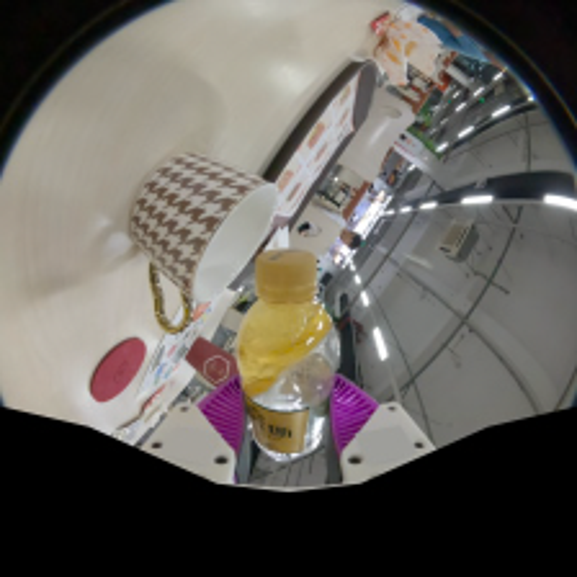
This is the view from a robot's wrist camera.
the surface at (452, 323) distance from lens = 3.21 meters
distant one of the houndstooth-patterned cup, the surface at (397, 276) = the surface at (397, 276)
